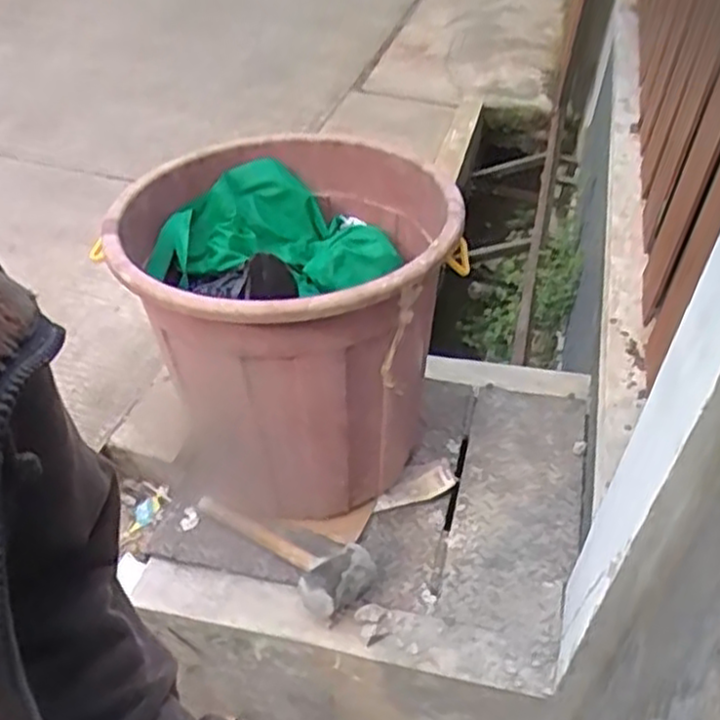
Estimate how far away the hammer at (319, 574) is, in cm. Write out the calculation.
Edges: (201, 498), (332, 619)
Real size across the line of sight ≈ 27.1 cm
Size in pixels = √((332 - 201)² + (619 - 498)²) = 178 px
Focal length ≈ 760 px
Distance = focal length · real size / size in pixels = 760 · 27.1 / 178 = 115.7 cm
